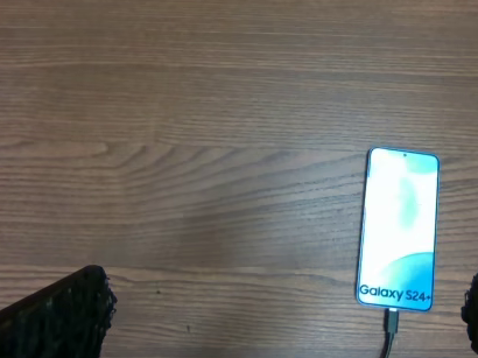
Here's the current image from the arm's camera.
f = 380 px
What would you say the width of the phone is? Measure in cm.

7.4 centimeters

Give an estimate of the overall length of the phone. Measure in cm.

15.6 centimeters

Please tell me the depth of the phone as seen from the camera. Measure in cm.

39.3 centimeters

